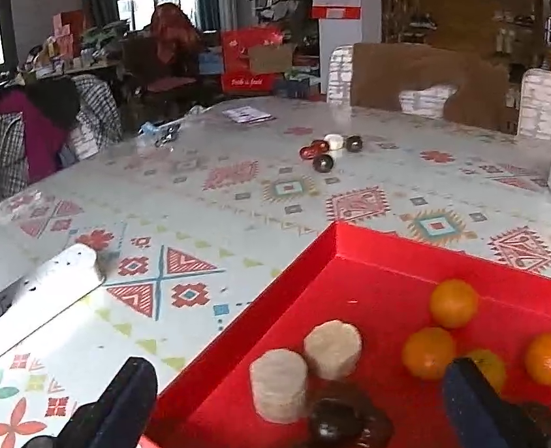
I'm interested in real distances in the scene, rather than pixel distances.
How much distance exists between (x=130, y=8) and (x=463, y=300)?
6398 mm

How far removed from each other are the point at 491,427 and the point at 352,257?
0.27 meters

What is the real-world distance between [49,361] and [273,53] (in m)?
2.77

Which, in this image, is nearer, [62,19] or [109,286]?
[109,286]

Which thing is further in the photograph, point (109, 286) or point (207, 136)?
point (207, 136)

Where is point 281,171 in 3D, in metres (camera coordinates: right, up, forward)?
(0.008, 0.071, 0.539)

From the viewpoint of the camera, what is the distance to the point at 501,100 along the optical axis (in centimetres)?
84.4

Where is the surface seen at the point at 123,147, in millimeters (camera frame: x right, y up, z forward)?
(-285, 146, 709)

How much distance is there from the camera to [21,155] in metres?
0.88

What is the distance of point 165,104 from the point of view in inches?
128.08

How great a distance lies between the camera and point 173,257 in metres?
0.37

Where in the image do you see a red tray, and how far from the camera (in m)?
[466,262], 0.281 m

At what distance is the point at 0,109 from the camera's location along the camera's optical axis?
2.728 ft

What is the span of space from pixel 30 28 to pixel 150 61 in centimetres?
243.6

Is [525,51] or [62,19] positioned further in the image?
[62,19]

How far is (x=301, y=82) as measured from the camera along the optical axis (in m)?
2.65

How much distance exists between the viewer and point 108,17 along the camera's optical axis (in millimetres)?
4865

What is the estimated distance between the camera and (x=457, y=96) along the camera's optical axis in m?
0.88
